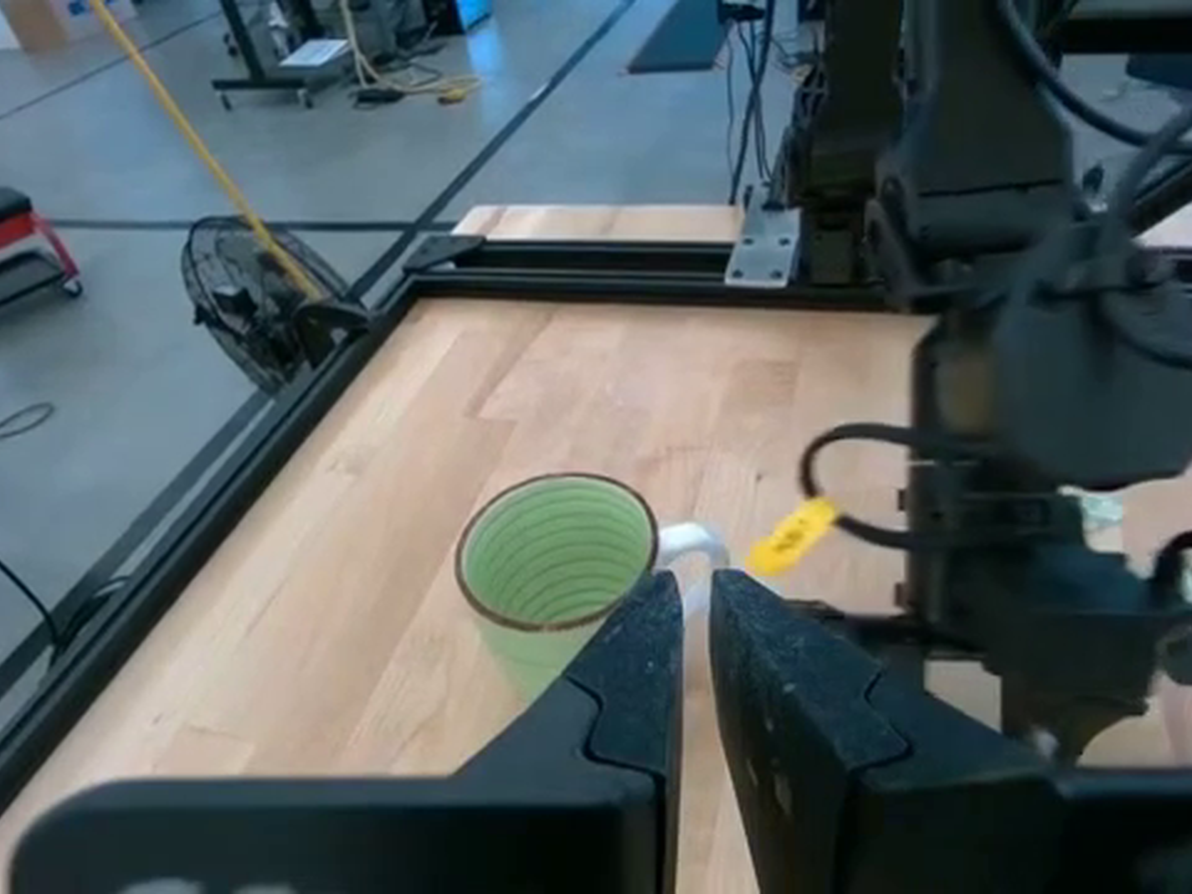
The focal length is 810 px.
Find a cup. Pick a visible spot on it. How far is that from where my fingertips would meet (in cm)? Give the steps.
Where the fingertips would meet: pixel (687, 596), depth ~ 11.0 cm
Cup: pixel (564, 542), depth ~ 37.6 cm
Ahead = object depth - fingertip depth = 37.6 - 11.0 = 26.6 cm
Right of the fingertips ~ -3.2 cm
Down from the fingertips ~ 2.1 cm
Total distance = sqrt(ahead**2 + right**2 + down**2) = sqrt(26.6**2 + (-3.2)**2 + 2.1**2) = 26.9 cm
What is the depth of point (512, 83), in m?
4.250
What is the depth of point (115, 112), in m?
4.852
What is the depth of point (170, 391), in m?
2.426
